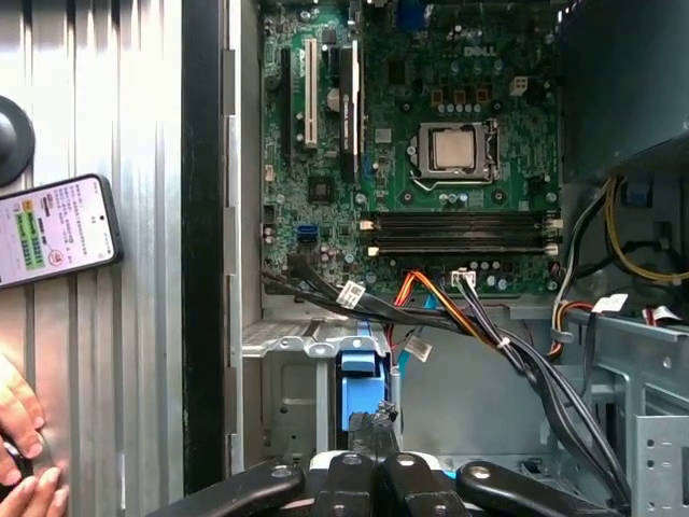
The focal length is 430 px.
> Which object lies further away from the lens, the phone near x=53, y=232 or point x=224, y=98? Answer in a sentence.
Ranking the phone near x=53, y=232 and point x=224, y=98 by depth, the farther comes out as the phone near x=53, y=232.
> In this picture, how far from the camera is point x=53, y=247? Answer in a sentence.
In this image, the depth of point x=53, y=247 is roughly 36.2 centimetres.
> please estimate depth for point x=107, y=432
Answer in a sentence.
The z-distance from the camera to point x=107, y=432 is 37.3 centimetres.
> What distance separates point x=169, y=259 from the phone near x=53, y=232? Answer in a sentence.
Point x=169, y=259 and the phone near x=53, y=232 sit about 10.1 centimetres from each other.
